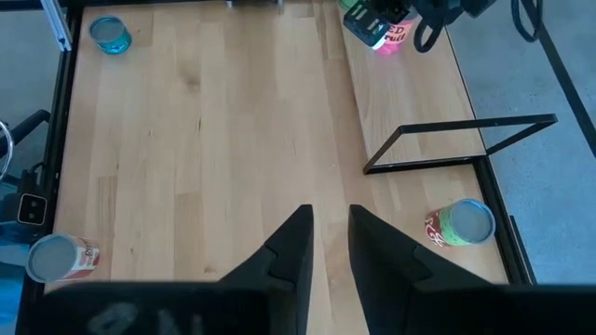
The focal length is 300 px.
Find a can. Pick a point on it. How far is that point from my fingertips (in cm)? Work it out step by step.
Where the fingertips would meet: at (326, 216), depth ≈ 10.9 cm
Can: at (460, 223), depth ≈ 42.5 cm
Forward = object depth - fingertip depth = 42.5 - 10.9 = 31.6 cm
Right of the fingertips ≈ 22.1 cm
Down from the fingertips ≈ 6.5 cm
Distance = sqrt(forward^2 + right^2 + down^2) = sqrt(31.6^2 + 22.1^2 + 6.5^2) = 39.1 cm
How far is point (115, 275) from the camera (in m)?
0.457
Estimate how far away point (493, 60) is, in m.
1.679
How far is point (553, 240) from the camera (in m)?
1.369
